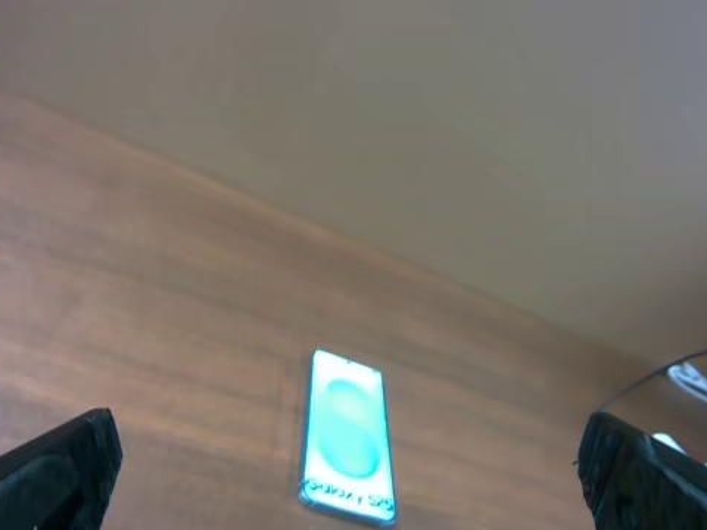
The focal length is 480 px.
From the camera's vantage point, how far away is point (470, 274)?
711mm

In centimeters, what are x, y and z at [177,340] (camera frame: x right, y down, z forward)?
(-13.3, 5.7, 36.2)

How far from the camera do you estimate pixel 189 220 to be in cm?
50.4

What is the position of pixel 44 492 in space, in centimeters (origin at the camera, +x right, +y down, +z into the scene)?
(-4.7, 3.5, 7.3)

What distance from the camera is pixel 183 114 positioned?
1.849ft

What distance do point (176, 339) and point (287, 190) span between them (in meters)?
0.30

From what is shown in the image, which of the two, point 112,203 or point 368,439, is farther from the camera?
point 112,203

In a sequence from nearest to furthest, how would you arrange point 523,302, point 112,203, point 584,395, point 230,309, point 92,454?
point 92,454
point 230,309
point 112,203
point 584,395
point 523,302

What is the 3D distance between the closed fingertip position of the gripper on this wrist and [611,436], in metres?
0.05

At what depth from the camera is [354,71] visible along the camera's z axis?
551 mm

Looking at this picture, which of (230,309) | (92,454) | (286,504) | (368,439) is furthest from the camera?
(230,309)

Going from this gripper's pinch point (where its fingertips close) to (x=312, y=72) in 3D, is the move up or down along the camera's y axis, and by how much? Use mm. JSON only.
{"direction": "up", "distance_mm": 255}

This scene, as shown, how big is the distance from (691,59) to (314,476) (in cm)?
63.4

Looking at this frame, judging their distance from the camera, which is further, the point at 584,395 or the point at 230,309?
the point at 584,395

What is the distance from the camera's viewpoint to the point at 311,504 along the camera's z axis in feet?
0.99

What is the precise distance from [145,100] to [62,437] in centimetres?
55.8

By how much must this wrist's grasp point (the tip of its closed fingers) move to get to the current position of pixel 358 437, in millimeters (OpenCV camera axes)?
(4, 97, 265)

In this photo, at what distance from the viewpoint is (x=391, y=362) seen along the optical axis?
18.56 inches

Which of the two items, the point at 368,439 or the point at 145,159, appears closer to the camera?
the point at 368,439

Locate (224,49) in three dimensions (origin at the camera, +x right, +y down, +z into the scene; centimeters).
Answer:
(-14.3, -24.0, 53.0)

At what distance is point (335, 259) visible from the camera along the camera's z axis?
23.06 inches

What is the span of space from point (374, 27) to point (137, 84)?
27.6 cm

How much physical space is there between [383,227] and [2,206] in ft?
1.40

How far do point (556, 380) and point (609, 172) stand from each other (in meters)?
0.29

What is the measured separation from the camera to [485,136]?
0.60 m

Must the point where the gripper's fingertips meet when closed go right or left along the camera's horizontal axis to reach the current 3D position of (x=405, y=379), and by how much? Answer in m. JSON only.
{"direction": "right", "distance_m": 0.051}

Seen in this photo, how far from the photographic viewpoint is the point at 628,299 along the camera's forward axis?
2.488 feet
